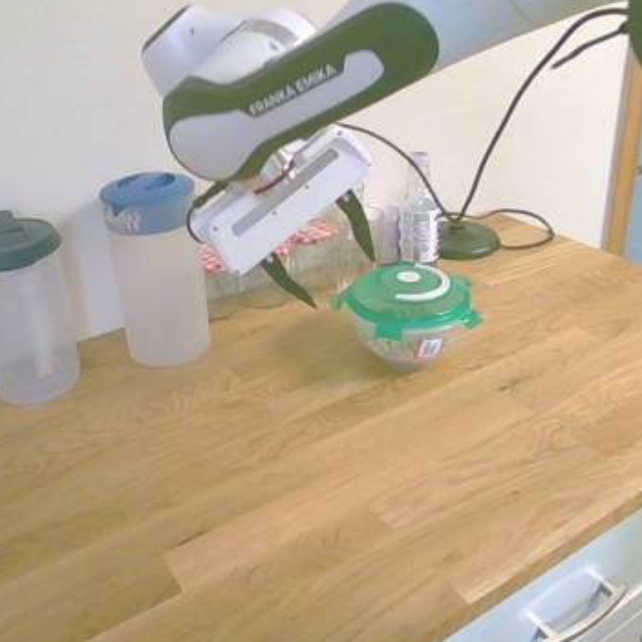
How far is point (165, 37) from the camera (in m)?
0.68
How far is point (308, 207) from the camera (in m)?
0.80
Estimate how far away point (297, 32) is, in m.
0.64
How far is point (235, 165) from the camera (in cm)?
60.4
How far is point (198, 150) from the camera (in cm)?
60.1
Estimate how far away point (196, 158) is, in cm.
60.8
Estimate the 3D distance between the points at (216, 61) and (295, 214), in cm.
22.7
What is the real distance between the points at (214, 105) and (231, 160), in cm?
4.8
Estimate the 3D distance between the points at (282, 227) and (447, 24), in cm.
35.5
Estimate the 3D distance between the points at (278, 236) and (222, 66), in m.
0.24
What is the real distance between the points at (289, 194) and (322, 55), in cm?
29.0
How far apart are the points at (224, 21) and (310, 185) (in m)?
0.20
